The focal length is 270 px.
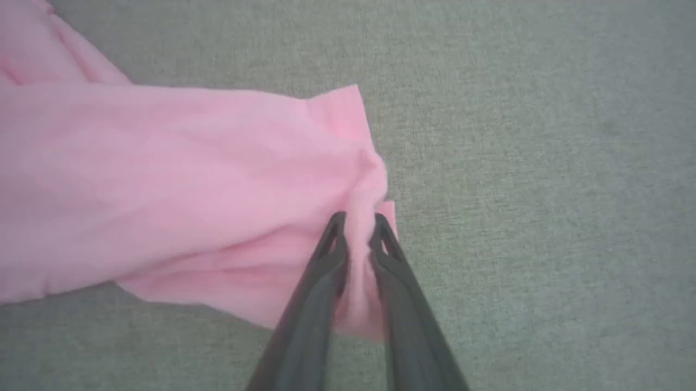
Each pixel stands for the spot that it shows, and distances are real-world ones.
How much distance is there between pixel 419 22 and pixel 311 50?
2.86 inches

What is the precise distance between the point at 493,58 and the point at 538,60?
29 mm

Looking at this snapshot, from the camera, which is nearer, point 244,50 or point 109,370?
point 109,370

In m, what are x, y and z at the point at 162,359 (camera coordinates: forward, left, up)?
(0.119, 0.086, -0.076)

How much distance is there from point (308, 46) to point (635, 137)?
203 millimetres

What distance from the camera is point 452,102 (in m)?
0.15

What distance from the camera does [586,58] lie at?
0.16 meters

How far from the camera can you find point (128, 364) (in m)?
0.12

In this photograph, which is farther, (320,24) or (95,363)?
(320,24)

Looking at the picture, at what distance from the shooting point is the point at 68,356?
11.7 centimetres

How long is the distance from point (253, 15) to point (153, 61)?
0.07 meters

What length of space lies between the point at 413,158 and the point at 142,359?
0.17m

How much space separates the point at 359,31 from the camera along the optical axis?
0.17 m

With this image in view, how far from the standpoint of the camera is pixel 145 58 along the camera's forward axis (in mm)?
162

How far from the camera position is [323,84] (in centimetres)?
15.5

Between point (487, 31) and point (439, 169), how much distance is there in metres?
0.10

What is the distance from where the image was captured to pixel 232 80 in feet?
0.51

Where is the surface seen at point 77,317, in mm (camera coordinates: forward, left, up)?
(124, 133, -61)

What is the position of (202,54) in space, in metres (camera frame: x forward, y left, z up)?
(0.163, 0.090, 0.086)

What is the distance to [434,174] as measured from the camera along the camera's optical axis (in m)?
0.14
